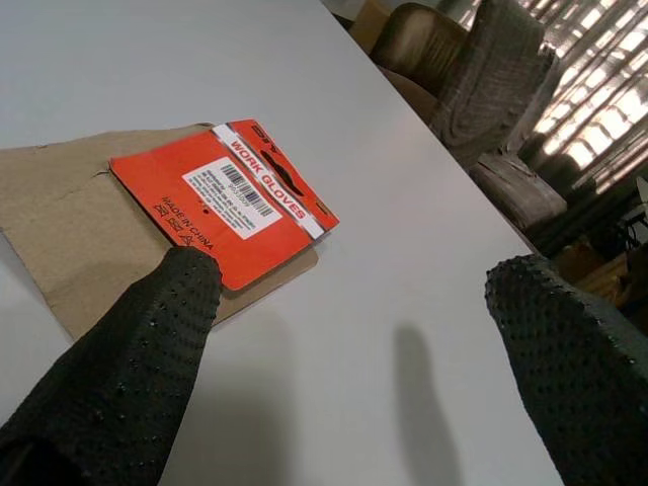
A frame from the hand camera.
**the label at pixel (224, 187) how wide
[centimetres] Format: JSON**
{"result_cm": 3.4}

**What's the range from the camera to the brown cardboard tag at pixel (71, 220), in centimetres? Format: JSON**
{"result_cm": 11.6}

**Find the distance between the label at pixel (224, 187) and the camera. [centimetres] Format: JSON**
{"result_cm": 15.2}

